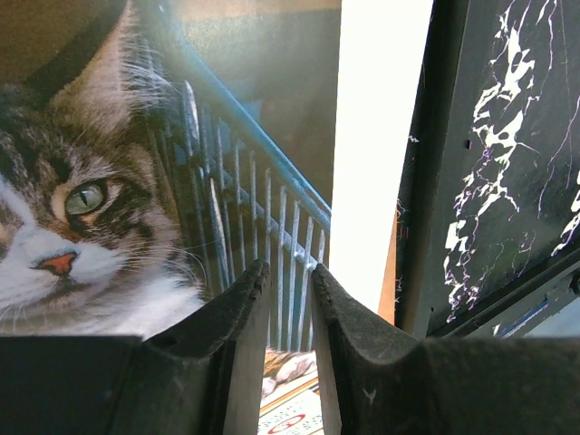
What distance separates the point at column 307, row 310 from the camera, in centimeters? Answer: 20.9 cm
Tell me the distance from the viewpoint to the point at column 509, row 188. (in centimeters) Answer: 24.9 cm
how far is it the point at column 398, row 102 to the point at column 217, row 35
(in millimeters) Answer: 78 mm
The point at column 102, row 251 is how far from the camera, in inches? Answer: 5.1 in
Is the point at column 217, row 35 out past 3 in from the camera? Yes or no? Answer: Yes
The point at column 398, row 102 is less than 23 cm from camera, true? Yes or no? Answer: Yes
